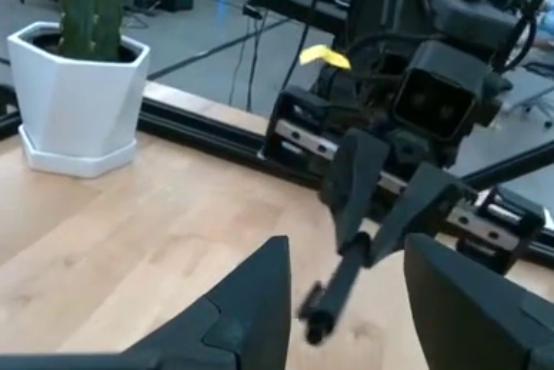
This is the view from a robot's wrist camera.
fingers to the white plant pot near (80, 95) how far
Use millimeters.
444 mm
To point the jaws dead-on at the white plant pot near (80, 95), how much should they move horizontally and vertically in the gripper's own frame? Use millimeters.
left 239 mm, down 34 mm
